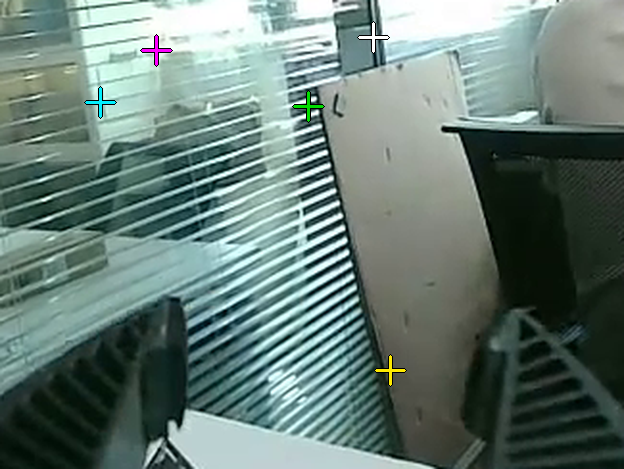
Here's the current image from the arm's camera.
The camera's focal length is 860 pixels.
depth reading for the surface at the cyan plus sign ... 0.98 m
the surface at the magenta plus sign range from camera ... 1.04 m
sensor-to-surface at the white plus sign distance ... 1.36 m
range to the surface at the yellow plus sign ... 1.23 m
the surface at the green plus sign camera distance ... 1.23 m
